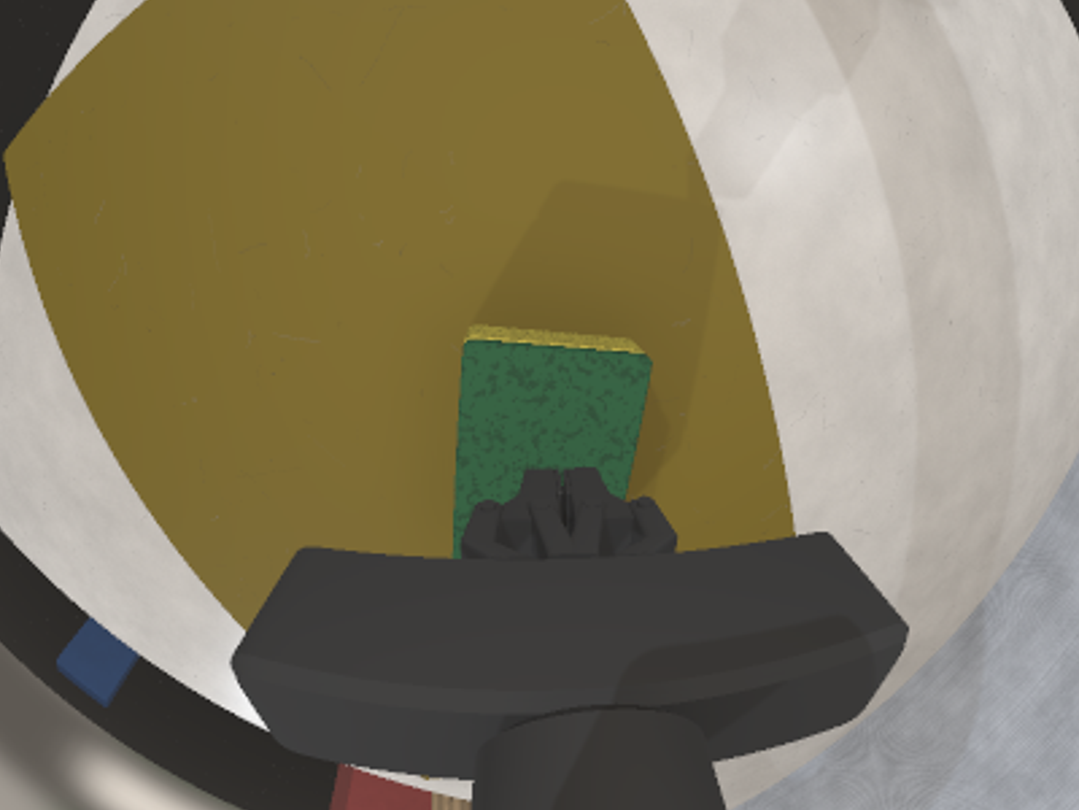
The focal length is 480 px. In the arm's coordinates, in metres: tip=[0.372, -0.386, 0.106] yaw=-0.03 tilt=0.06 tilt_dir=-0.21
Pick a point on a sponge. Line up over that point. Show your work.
Sponge: pixel (543, 411)
Where the gripper would land: (552, 457)
Gap right in the image ≈ -0.004 m
Gap up in the image ≈ 0.019 m
Image right, in the arm's axes = (cos(yaw), sin(yaw)) = (cos(-0.03), sin(-0.03)) = (1.000, -0.030)
Image up, in the arm's axes = (-sin(yaw), cos(yaw)) = (0.030, 1.000)
Move = gap right · image right + gap up · image up = -0.004 · (1.000, -0.030) + 0.019 · (0.030, 1.000) = (-0.003, 0.019) m
Goal = tip + move = (0.372, -0.386) + (-0.003, 0.019) = (0.369, -0.367) m
Length of the move = √((-0.003)² + 0.019²) = 0.019 m
Lined up to begin with (within 0.02 m)? 0.019 < 0.02, so yes
